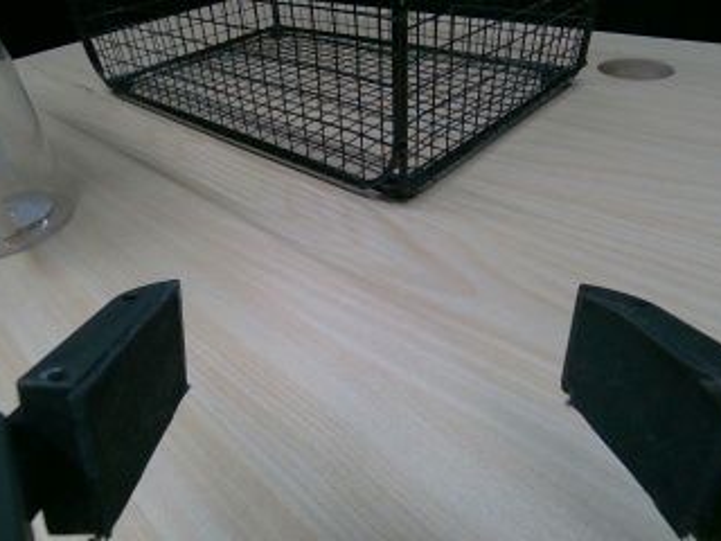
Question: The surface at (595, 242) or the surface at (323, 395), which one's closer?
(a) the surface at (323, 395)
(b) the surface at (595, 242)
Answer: (a)

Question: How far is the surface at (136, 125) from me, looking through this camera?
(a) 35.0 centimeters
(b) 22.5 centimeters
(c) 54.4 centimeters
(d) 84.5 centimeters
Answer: (a)

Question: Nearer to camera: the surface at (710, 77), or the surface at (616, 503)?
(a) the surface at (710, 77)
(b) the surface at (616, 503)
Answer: (b)

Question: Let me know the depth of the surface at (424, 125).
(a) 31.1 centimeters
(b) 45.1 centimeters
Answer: (a)

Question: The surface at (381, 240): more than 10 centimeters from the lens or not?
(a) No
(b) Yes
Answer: (b)

